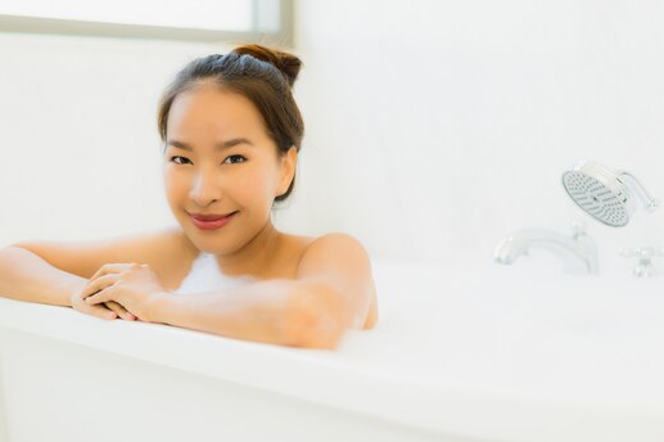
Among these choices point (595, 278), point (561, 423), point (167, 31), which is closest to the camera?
point (561, 423)

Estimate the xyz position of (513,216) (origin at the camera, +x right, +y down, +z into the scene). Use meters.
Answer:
(0.36, -0.01, 1.79)

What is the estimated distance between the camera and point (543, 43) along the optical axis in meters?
1.71

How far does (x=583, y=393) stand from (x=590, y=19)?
3.46 ft

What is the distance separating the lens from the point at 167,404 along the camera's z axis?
1.11 meters

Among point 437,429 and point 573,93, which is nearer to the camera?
point 437,429

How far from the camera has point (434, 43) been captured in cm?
192

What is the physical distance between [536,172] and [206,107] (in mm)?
775

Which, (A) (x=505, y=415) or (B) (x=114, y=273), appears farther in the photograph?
(B) (x=114, y=273)

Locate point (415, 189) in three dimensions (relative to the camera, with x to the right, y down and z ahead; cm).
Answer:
(19, -7, 198)

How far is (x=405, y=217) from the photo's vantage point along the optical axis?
6.58 feet

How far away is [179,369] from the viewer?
1.08 meters

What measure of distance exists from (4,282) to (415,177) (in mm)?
972

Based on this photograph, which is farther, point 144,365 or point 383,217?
point 383,217

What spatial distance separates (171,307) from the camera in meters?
1.07

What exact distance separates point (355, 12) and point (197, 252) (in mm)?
914

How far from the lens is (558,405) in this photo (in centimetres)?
75

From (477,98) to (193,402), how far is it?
1.01 meters

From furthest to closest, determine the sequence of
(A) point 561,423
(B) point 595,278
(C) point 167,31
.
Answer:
(C) point 167,31 > (B) point 595,278 > (A) point 561,423

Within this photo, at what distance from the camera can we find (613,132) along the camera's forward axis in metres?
1.63

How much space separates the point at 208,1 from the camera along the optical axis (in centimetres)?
217

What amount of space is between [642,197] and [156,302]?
0.74 m

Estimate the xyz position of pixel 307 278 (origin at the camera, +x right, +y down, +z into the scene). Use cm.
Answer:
(-3, 7, 117)
